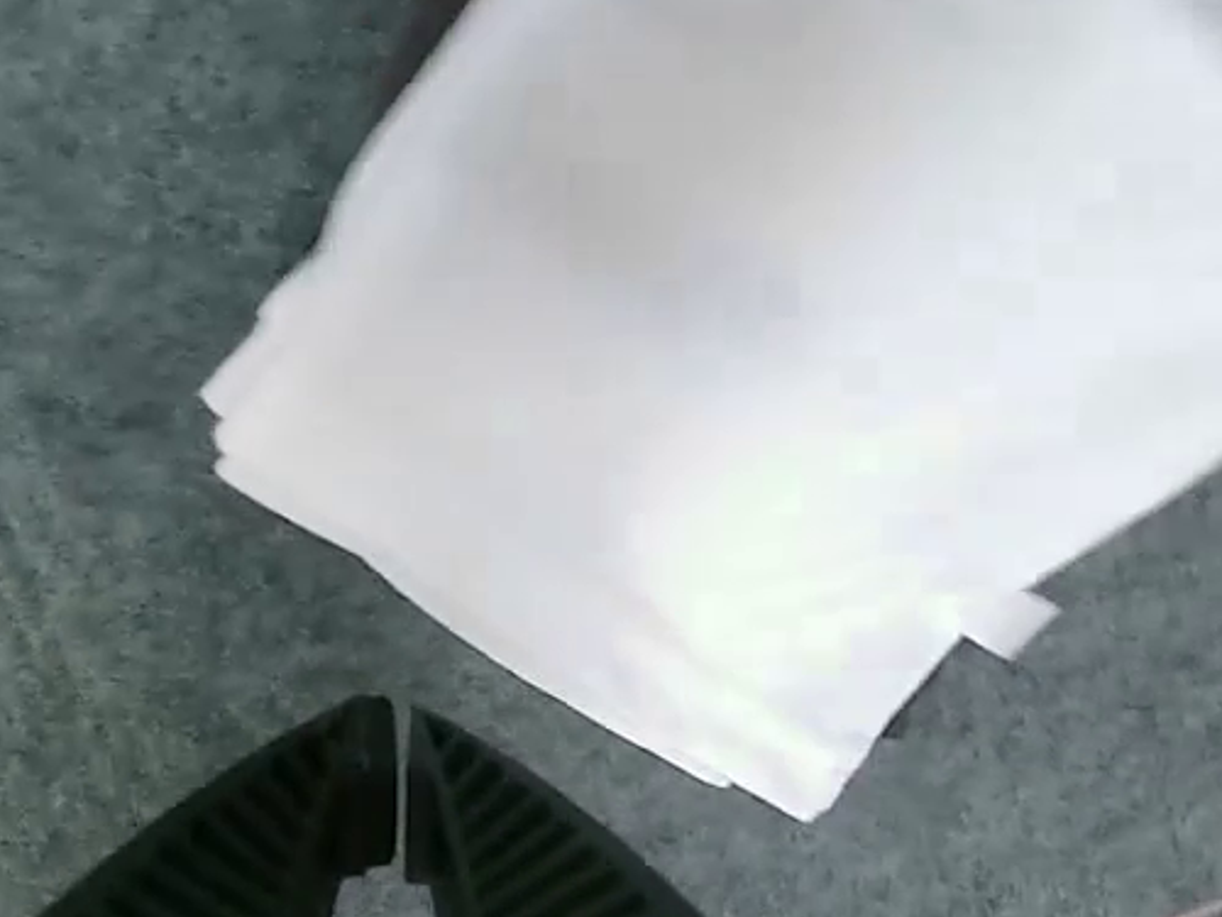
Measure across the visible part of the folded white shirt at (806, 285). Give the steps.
True span ~ 14.4 cm
Edges: (443, 42), (1144, 512)
Span in the image = sqrt((1144 - 443)**2 + (512 - 42)**2) = 844 px
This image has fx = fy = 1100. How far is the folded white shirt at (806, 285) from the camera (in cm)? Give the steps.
Distance = focal length * true span / span in the image = 1100 * 14.4 / 844 = 18.8 cm
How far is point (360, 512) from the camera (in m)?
0.191
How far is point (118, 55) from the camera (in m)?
0.217
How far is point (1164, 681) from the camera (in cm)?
27.6
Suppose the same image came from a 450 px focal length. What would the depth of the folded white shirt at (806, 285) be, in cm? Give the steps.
Distance = focal length * true span / span in the image = 450 * 14.4 / 844 = 7.7 cm
